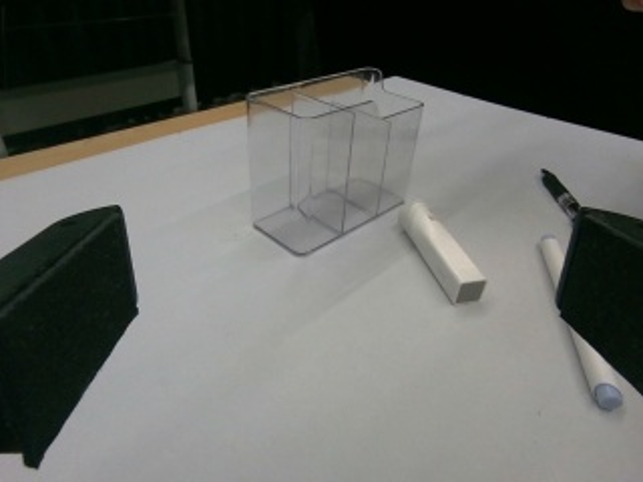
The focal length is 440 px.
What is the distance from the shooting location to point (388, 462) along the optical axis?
7.62 inches

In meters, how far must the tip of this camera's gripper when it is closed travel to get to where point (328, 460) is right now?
0.133

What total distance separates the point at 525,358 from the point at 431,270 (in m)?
0.085

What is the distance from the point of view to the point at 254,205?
32.8cm

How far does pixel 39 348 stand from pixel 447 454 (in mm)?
187

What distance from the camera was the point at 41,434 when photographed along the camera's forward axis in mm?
61

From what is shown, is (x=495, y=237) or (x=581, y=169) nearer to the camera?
(x=495, y=237)

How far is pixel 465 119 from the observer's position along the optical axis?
0.569 m

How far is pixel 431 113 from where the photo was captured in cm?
58.1

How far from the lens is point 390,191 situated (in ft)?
1.176

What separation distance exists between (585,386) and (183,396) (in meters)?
0.210

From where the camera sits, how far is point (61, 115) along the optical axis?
171.1 cm

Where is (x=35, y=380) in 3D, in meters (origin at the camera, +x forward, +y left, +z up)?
(0.060, 0.040, -0.019)

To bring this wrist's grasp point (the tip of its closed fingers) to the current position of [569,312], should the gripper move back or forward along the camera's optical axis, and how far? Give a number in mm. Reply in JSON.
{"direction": "back", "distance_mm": 29}

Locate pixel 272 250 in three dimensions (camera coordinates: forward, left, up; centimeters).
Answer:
(32.1, 3.6, -0.7)

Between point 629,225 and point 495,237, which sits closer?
point 629,225

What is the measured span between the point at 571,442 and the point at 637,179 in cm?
34.0

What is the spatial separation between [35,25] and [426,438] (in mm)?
2257

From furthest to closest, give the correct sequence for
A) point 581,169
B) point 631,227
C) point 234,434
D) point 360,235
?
point 581,169 > point 360,235 > point 234,434 > point 631,227

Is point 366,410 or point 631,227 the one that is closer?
point 631,227

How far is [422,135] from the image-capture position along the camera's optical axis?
0.518 metres

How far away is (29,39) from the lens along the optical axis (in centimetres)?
179.6

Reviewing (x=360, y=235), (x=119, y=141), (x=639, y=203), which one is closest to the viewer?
(x=360, y=235)

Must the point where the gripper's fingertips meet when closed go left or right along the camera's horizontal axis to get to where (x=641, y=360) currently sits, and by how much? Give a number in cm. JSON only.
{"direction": "right", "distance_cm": 4.5}

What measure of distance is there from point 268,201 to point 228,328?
0.101 m

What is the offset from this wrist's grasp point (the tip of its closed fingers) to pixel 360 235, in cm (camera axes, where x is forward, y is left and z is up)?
(23.2, -2.7, -0.1)

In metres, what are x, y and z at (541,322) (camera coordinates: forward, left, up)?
(0.269, -0.135, -0.050)
